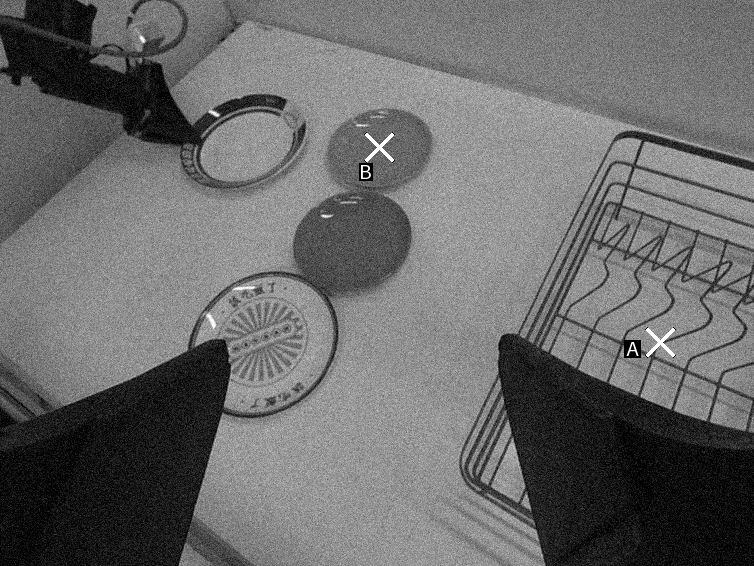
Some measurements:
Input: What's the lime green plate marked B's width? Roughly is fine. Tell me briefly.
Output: About 15 cm across.
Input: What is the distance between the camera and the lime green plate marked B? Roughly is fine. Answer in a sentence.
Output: I'd say 67 cm.
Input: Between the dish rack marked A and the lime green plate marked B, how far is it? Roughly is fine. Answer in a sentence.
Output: That's roughly 43 cm.
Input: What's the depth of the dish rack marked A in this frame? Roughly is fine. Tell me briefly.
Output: 48 cm.
